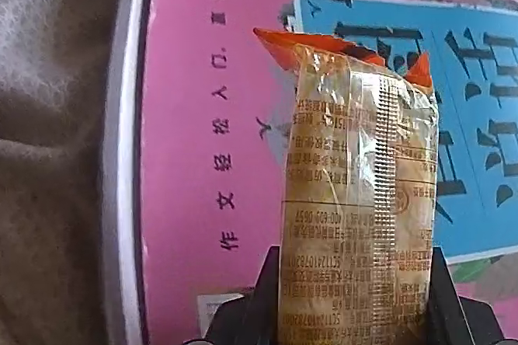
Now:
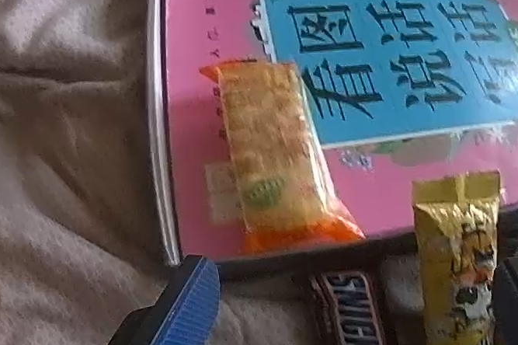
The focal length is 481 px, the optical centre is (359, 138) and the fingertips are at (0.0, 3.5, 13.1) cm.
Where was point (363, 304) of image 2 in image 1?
out of view
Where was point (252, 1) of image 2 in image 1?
[282, 9]
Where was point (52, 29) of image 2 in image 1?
out of view
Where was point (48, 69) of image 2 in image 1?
out of view
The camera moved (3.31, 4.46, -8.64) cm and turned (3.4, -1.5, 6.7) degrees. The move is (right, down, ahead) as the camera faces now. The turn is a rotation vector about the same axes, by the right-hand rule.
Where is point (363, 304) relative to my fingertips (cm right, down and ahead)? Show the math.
In image 1: out of view, so can't triangulate
Depth by eye: about 17.5 cm
Right of the camera: about 0.2 cm
Down from the camera: about 6.3 cm
From the fingertips = (right, down, depth) - fingertips = (0.2, 6.3, 17.5) - (0.0, 3.5, 13.1) = (0.2, 2.8, 4.4) cm
Between the fingers? no
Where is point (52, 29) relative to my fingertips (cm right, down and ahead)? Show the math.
In image 1: out of view, so can't triangulate
Depth by eye: about 19.8 cm
Right of the camera: about -15.2 cm
Down from the camera: about -5.4 cm
From the fingertips = (right, down, depth) - fingertips = (-15.2, -5.4, 19.8) - (0.0, 3.5, 13.1) = (-15.2, -8.9, 6.7) cm
Between the fingers? no
